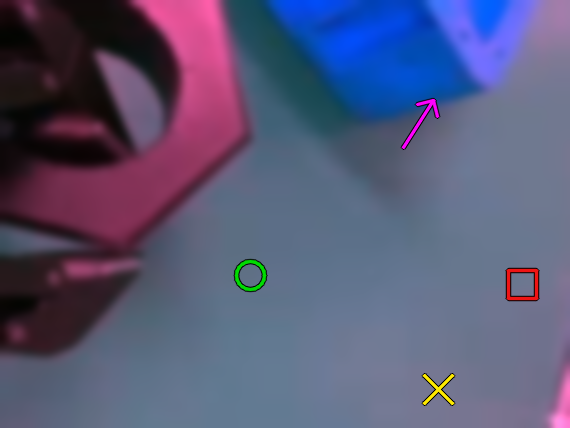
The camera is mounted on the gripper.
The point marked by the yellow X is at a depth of 37.6 cm.
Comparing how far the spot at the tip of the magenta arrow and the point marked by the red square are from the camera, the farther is the point marked by the red square.
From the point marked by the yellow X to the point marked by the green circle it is 19.1 cm.
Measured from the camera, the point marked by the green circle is 28.9 cm away.
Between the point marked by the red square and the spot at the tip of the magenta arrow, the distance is 25.7 cm.
